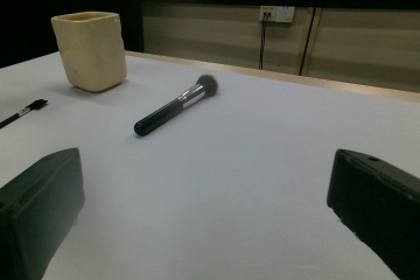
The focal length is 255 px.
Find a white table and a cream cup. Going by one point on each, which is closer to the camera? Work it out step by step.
White table: pixel (261, 175), depth ~ 23.6 cm
Cream cup: pixel (90, 52), depth ~ 36.9 cm
Compare the depths: 23.6 < 36.9
Closer: white table
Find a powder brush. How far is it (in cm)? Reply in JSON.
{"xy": [176, 107], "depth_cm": 33.1}
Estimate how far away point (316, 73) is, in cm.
139.7
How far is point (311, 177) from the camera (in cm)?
23.1
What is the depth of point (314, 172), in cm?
23.5
